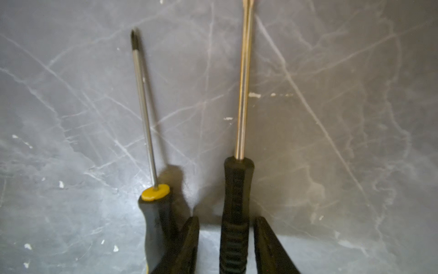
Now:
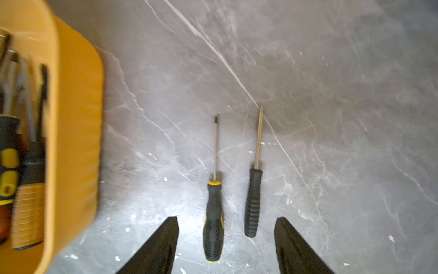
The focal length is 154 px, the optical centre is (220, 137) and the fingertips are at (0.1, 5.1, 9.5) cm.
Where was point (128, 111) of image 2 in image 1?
out of view
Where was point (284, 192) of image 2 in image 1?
[306, 201]
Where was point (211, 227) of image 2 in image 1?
out of view
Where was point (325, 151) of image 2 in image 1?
[418, 106]
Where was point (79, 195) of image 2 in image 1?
out of view
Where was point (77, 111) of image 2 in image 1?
out of view
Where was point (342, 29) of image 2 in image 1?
out of view
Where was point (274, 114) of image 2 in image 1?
[286, 13]
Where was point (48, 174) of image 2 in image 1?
out of view
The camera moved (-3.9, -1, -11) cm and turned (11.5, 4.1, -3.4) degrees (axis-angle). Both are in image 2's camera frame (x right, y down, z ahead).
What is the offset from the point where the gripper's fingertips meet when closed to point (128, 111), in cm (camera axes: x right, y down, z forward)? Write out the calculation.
Same point in image 1: out of view, so can't triangulate
Depth by eye: about 18.7 cm
Right of the camera: about -11.2 cm
Down from the camera: about -3.0 cm
Offset = (right, down, depth) - fingertips = (-11.2, -3.0, 18.7) - (0.1, 5.1, 9.5) = (-11.3, -8.1, 9.2) cm
Is that point where the fingertips would close? no
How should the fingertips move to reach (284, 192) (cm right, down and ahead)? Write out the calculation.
Same point in image 1: (306, 201)
Lens distortion: small
Corrected for the turn = (306, 201) rotated by (-11.5, -4.1, 3.4) degrees = (296, 243)
Shift in y = 243 - 192 = 51 px
Pixels from centre = 243 - 137 = 106 px
Depth = (focal length * move down - pixels from centre * move ahead) / shift = (154 * (-1) - 106 * (-11)) / 51 = (-154 - (-1166)) / 51 = 1012 / 51 = 19.8 cm
Right of the camera: about 8.2 cm
Down from the camera: about 6.6 cm
Offset = (right, down, depth) - fingertips = (8.2, 6.6, 19.8) - (0.1, 5.1, 9.5) = (8.1, 1.5, 10.3) cm
Is that point where the fingertips would close? no
